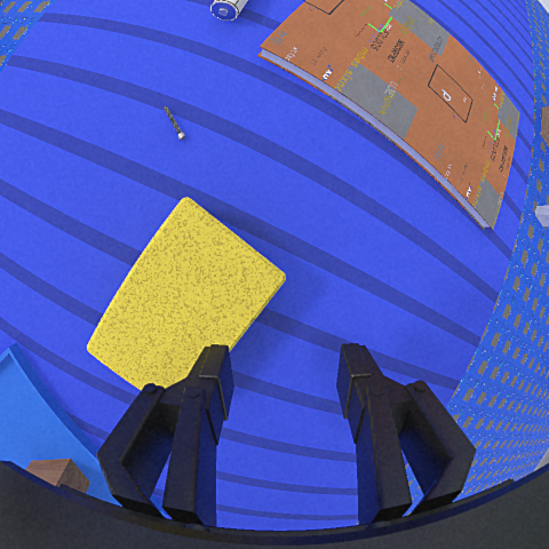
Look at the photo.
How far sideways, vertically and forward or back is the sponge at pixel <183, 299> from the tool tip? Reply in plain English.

The fingertips will meet the sponge at pixel <183, 299> after a gripper-frame move of 49 millimetres left, 18 millimetres up and 28 millimetres forward.

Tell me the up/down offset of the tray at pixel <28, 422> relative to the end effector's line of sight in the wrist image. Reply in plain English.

From the hand camera's perspective, the tray is offset from the gripper centerline by 91 millimetres down.

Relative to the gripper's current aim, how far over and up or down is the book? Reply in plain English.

For the TCP to aim directly at the book, the required in-plane correction is 92 millimetres right and 147 millimetres up.

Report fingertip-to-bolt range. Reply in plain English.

Right now, the bolt is 150 millimetres from the gripper tips.

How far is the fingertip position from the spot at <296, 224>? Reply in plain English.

The gap between the jaw tips and the spot at <296, 224> is about 93 millimetres.

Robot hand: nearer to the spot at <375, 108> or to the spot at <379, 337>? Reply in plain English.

Of the spot at <375, 108> and the spot at <379, 337>, the fingers are closer to the spot at <379, 337>.

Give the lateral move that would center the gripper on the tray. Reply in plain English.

Relative to the jaws, the side-to-side position of the tray is 220 millimetres left.

